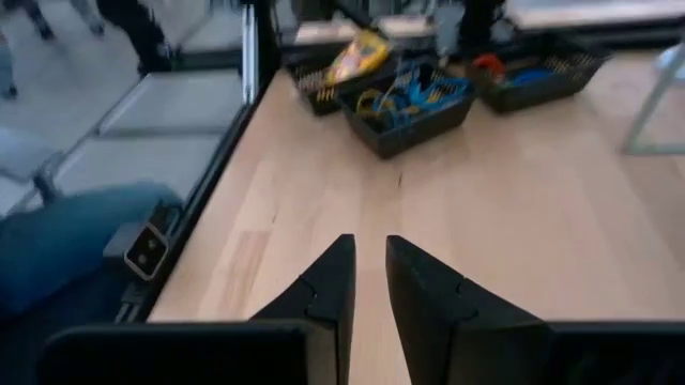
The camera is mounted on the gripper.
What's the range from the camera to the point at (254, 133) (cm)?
It's roughly 51.6 centimetres from the lens.

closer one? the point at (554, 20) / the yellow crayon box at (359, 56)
the yellow crayon box at (359, 56)

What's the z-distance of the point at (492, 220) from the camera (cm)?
It's 35.4 centimetres away.

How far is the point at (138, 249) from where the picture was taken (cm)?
Maybe 32.8 centimetres.

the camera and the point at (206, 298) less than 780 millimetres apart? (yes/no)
Yes.

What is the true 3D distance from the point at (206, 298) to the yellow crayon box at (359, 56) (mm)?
I'd say 400 millimetres.

